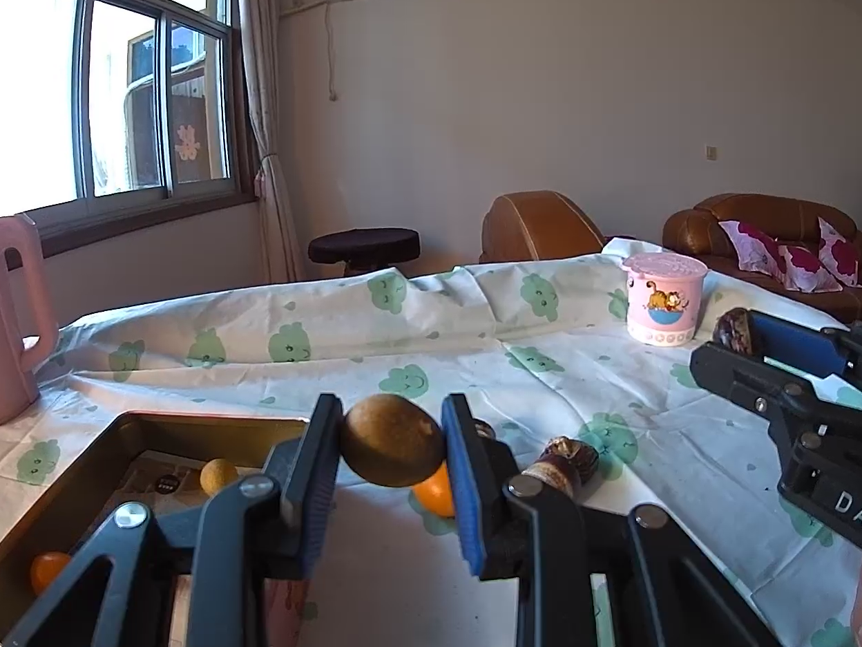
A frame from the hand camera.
- Hey, how wide's the brown kiwi-like fruit at (393, 446) in cm? Answer in a sentence.
- The span of the brown kiwi-like fruit at (393, 446) from edge to edge is 2.7 cm.
- hey which is further back, the pink cup at (665, 283) or the small yellow fruit at (220, 473)
Answer in a sentence.
- Of the pink cup at (665, 283) and the small yellow fruit at (220, 473), the more distant from the viewpoint is the pink cup.
